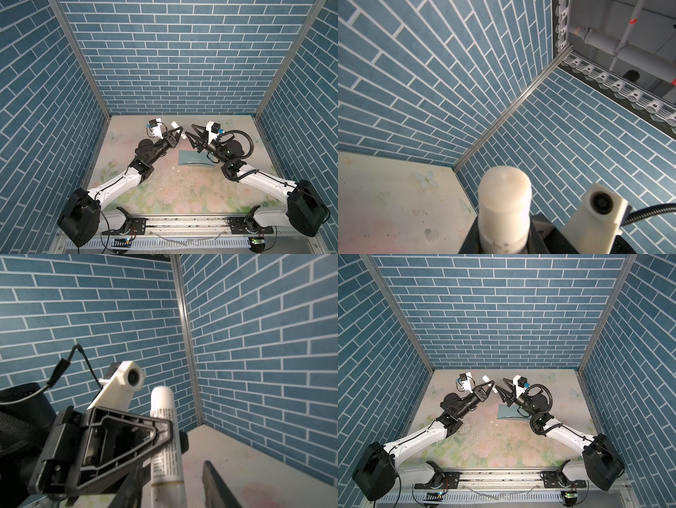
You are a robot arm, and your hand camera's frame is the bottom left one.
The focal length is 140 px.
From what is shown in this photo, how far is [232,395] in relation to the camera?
64.2cm

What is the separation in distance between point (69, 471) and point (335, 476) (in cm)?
63.8

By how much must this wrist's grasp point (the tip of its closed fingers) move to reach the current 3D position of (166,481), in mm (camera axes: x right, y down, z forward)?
(-2, 11, 4)

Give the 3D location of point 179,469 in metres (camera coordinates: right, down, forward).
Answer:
(0.008, 0.061, 0.103)

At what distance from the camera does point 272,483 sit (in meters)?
0.414

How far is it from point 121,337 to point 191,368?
1.309 ft

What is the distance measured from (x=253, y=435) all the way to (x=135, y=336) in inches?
26.18

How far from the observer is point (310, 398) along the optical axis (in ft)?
1.301

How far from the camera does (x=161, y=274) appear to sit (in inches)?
28.63

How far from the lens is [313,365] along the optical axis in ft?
1.240

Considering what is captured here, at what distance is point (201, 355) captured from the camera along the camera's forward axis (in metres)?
0.757

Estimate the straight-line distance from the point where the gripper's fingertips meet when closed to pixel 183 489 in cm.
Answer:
2.0

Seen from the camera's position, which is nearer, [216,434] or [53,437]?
[53,437]

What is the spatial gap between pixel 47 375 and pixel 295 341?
0.819 m

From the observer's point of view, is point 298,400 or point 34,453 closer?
point 34,453

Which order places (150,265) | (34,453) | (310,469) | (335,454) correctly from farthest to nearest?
(150,265) → (310,469) → (335,454) → (34,453)

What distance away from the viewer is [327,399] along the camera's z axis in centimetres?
36.6

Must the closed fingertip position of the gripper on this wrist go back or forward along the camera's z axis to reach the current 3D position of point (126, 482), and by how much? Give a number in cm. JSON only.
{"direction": "back", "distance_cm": 1.9}

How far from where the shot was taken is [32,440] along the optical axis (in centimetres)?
15.7

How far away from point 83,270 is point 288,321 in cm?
72.8

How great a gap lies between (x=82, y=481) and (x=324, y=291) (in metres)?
0.553

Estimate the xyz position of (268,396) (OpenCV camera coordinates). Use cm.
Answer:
(35.4, 5.4, 50.1)

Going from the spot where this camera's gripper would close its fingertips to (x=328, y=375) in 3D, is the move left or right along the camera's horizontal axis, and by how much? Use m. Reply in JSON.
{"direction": "right", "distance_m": 0.404}

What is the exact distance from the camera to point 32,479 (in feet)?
0.342

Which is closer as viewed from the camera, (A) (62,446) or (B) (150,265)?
(A) (62,446)

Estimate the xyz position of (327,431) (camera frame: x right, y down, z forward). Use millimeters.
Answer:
(436, 129, 379)

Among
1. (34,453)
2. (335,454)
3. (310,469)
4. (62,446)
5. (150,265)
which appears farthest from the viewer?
(150,265)
